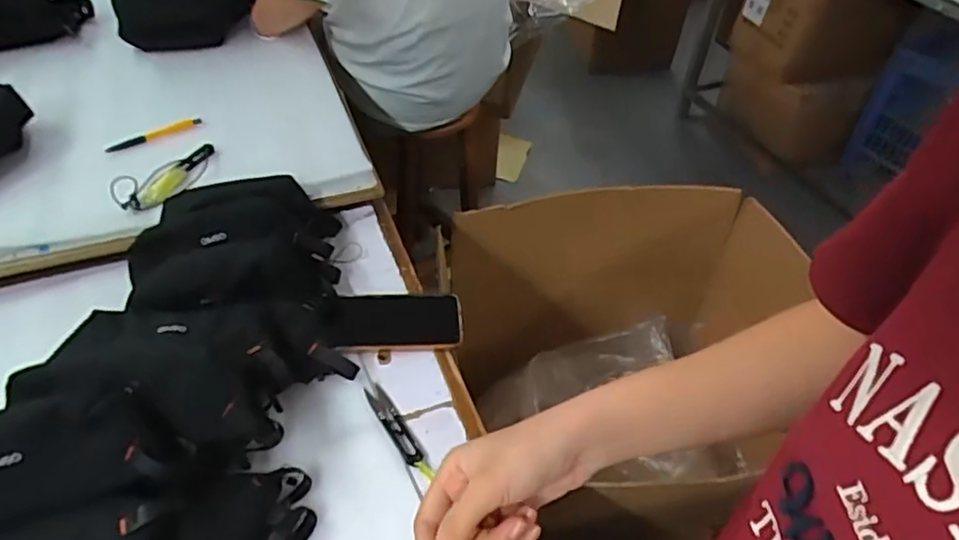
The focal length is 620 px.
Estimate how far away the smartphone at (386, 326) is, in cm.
69.9
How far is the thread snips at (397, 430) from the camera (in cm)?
61.9
